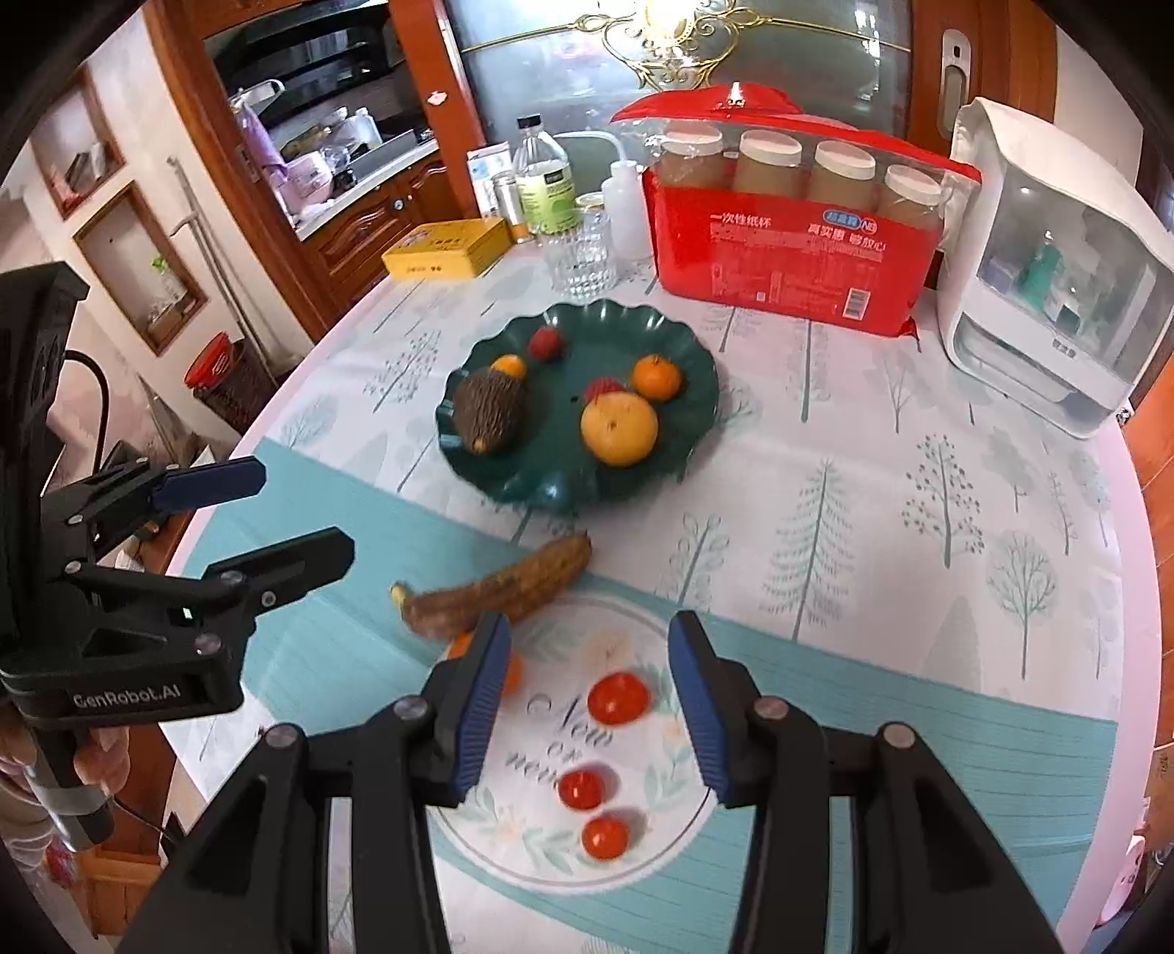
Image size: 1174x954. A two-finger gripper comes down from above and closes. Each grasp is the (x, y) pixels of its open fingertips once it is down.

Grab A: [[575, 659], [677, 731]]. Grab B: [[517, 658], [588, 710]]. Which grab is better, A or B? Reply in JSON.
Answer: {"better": "A", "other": "finger_hits_object"}

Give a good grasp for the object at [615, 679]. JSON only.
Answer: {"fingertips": [[588, 735], [649, 669]]}

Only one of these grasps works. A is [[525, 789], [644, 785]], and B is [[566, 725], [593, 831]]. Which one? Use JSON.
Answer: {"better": "A", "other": "blocked"}

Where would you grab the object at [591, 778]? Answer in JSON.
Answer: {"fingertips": [[550, 801], [619, 774]]}

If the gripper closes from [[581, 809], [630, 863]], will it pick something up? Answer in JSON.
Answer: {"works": false, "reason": "blocked"}

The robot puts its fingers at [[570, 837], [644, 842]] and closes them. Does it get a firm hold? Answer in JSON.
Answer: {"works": true}

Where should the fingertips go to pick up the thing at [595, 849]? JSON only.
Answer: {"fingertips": [[553, 834], [664, 833]]}

